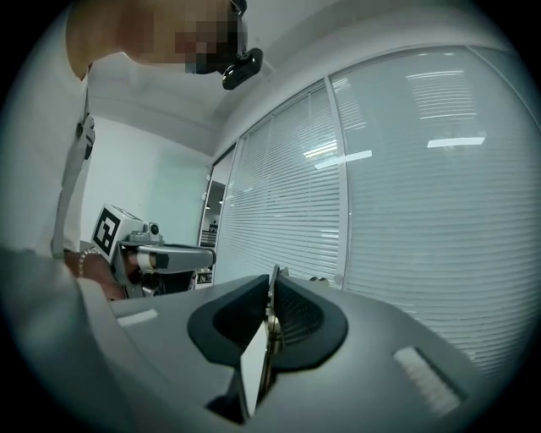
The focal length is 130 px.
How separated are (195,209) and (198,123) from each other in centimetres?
161.3

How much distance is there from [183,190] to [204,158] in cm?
66.3

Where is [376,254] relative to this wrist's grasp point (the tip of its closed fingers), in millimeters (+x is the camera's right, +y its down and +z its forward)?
(344, 82, 224)

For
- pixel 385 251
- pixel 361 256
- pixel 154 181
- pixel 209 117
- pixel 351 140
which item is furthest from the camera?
pixel 209 117

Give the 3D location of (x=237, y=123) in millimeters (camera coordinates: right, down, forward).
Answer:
(-499, -1308, 1598)

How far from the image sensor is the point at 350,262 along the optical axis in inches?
15.26

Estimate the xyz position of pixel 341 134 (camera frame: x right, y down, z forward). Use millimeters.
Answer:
(320, -359, 491)

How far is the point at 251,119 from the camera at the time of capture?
1252mm

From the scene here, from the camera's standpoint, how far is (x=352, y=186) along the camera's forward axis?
0.435m

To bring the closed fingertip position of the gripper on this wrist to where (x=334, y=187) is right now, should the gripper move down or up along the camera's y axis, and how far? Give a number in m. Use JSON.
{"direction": "up", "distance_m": 0.160}

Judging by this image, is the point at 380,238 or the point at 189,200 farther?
the point at 189,200

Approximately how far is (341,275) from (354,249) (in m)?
0.101

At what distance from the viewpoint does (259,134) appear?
3.552 feet

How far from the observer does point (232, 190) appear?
1180mm

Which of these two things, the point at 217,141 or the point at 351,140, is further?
the point at 217,141

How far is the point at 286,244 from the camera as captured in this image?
23.95 inches

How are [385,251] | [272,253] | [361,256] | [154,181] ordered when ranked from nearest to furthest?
[385,251]
[361,256]
[272,253]
[154,181]

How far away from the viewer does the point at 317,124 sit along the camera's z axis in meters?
0.621

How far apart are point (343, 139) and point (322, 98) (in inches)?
17.06

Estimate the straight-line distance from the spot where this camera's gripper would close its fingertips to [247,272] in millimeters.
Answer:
757

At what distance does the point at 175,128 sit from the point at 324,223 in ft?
8.563

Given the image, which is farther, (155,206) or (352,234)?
(155,206)

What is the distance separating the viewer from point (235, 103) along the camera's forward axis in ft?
6.097

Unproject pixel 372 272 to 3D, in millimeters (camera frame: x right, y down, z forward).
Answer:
(325, 193, 326)

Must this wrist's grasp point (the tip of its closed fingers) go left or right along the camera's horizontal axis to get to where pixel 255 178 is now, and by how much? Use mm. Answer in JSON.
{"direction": "left", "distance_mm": 112}

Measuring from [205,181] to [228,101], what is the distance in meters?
1.531

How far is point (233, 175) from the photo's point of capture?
4.115 ft
